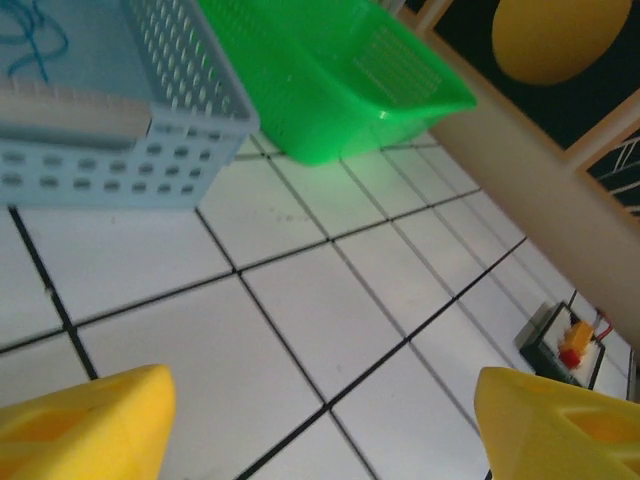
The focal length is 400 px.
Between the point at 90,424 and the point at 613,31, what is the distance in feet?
2.393

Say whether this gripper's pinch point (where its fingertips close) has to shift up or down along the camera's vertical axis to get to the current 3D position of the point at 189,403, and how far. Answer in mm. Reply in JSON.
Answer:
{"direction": "down", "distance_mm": 44}

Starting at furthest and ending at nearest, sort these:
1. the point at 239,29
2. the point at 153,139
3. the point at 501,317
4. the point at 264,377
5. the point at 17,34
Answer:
1. the point at 501,317
2. the point at 239,29
3. the point at 17,34
4. the point at 264,377
5. the point at 153,139

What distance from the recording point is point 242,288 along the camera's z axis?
0.823 feet

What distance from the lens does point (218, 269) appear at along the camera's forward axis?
25.0 centimetres

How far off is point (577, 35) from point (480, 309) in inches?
18.16

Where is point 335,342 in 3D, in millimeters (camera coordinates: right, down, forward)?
(12, 67, 263)

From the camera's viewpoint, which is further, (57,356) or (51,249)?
(51,249)

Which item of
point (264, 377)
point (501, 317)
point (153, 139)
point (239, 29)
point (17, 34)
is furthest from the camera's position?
point (501, 317)

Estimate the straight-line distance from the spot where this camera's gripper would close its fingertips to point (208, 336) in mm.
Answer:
140

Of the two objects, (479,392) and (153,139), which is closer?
(479,392)

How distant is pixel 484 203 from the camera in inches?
23.22

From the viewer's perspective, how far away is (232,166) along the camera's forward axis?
0.324 m

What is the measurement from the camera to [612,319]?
0.602 m

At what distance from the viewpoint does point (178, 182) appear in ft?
0.778

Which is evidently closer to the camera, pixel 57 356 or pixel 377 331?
pixel 57 356

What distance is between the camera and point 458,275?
0.411 m

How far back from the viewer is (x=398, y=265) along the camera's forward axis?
0.363 metres

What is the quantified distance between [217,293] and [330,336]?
0.080m

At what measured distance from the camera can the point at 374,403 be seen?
0.249m

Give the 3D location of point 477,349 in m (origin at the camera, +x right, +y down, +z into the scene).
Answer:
(0.140, 0.094, 0.346)

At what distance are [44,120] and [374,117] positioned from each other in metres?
0.220

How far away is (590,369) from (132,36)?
546 millimetres

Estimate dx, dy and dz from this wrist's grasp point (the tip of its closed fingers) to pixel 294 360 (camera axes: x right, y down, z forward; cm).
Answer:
(-1.6, 3.7, 14.4)

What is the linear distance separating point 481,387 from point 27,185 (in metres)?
0.217

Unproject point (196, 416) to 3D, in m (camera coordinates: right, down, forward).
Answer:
(-0.058, 0.083, 0.188)

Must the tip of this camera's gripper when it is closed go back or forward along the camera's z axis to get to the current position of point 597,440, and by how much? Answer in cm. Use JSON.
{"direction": "back", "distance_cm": 3.1}
